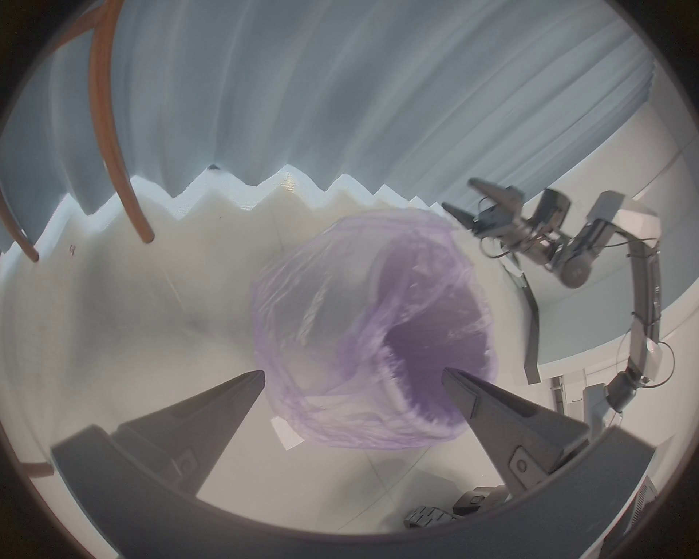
> Which of these two is further from the camera: pixel [505, 269], pixel [292, 159]?
Pixel [505, 269]
> From where this photo was taken, how far away is pixel [419, 131]? Roughly is fine.
44 cm
> Pixel [280, 155] is it farther from camera than pixel [243, 365]? Answer yes or no.
Yes
> Compute the depth of pixel [261, 409] in camera coordinates. Roughly is fine.
25 cm
> Give the depth of pixel [511, 240] relative to the camera. Roughly is fine.
25 cm
> Between pixel [419, 131] and pixel [261, 409], how far is it? Roughly is fine.
74 cm
> Taking depth into account, what's the distance between pixel [505, 269] and pixel [280, 155]? Roughly is fine.
191 cm
